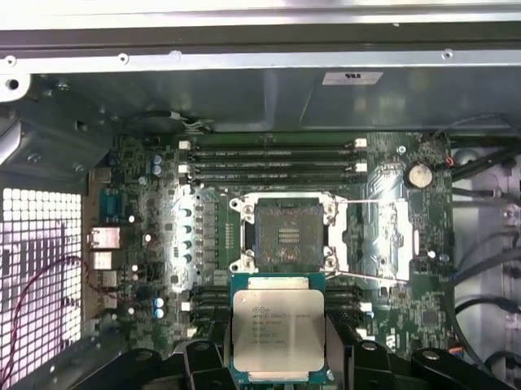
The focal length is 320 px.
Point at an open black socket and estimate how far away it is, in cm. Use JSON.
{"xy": [286, 236], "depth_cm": 28.1}
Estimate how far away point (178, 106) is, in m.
0.224
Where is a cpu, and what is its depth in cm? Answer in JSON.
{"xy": [277, 331], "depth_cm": 14.5}
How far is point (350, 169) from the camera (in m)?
0.278
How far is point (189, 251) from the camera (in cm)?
28.5
